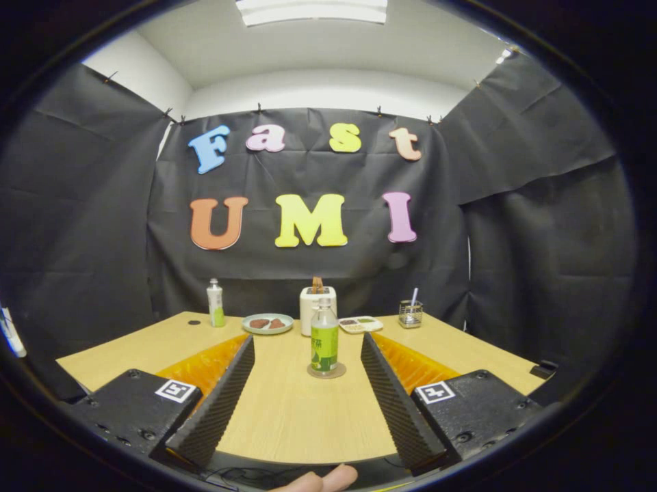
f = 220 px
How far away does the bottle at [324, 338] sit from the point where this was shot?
Approx. 43.2 cm
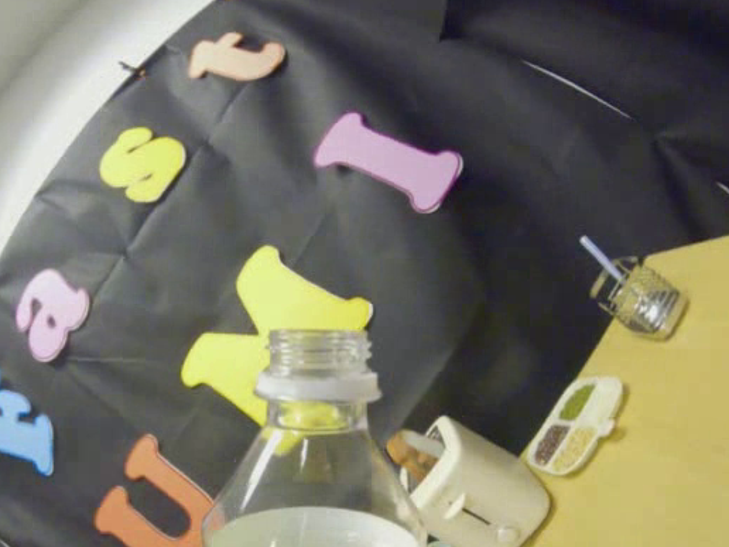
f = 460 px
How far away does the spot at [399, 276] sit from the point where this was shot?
Approx. 84.1 cm
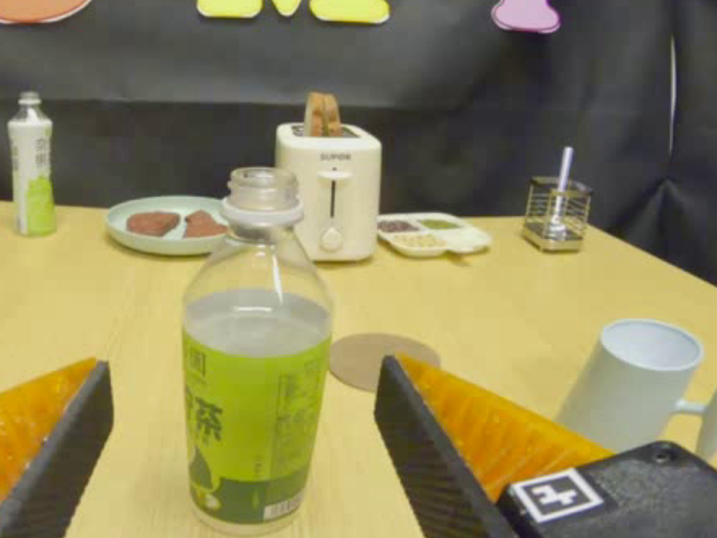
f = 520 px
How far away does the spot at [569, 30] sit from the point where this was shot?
Approx. 92.7 cm
